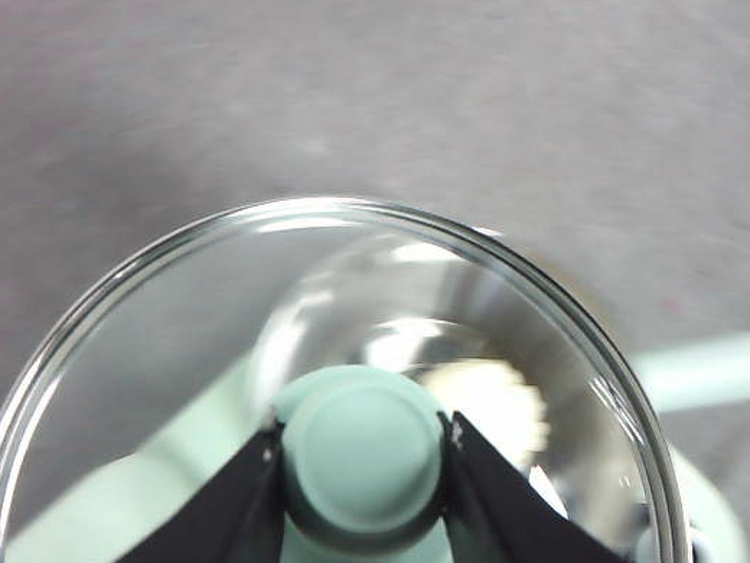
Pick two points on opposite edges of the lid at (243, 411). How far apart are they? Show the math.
Actual size ≈ 15.2 cm
Endpoints: (0, 414), (649, 408)
Apparent size = √((649 − 0)² + (414 − 408)²) = 649 px
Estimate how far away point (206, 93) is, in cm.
46.1
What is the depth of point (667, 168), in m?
0.481
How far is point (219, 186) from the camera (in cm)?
43.6
